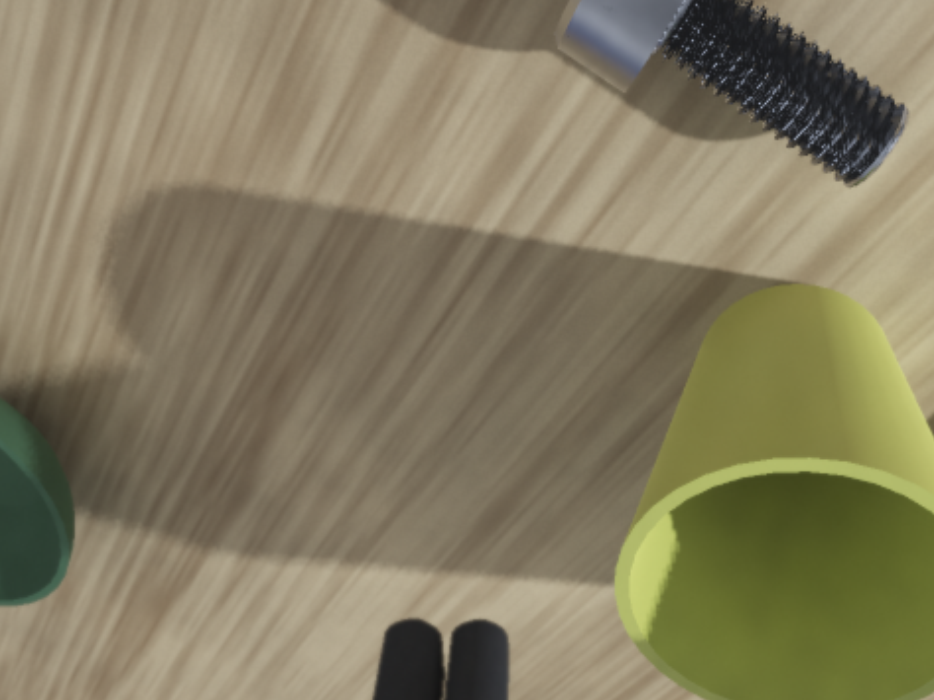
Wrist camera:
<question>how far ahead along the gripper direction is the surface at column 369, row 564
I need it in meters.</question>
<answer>about 0.165m</answer>
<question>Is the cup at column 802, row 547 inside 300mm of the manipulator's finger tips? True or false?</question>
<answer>true</answer>
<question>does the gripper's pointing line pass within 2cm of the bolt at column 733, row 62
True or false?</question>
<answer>false</answer>
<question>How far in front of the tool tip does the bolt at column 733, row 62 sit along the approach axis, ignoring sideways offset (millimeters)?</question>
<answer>about 119mm</answer>
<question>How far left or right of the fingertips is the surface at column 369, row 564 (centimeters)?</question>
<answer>5.4cm to the left</answer>
